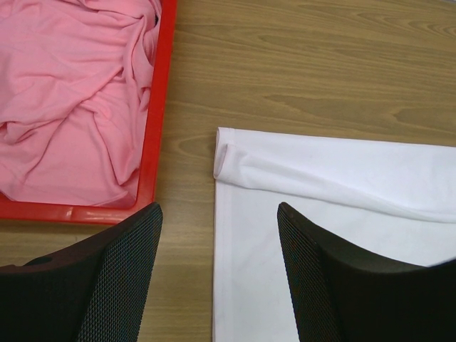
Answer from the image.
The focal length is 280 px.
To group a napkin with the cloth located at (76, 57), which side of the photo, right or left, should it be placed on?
left

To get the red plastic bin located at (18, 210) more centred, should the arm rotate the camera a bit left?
yes

